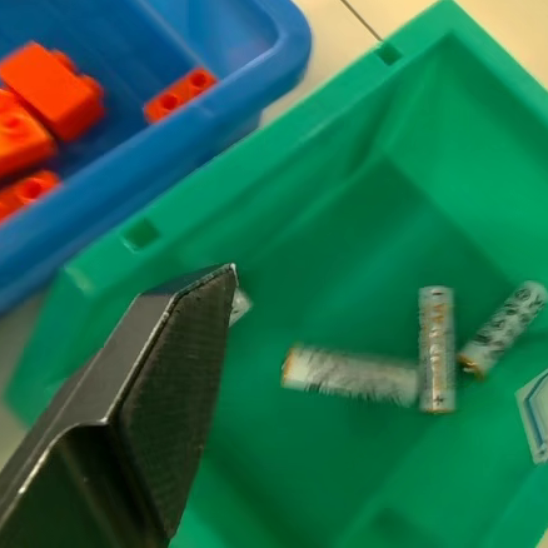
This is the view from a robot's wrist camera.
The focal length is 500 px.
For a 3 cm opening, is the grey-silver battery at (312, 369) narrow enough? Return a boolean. True
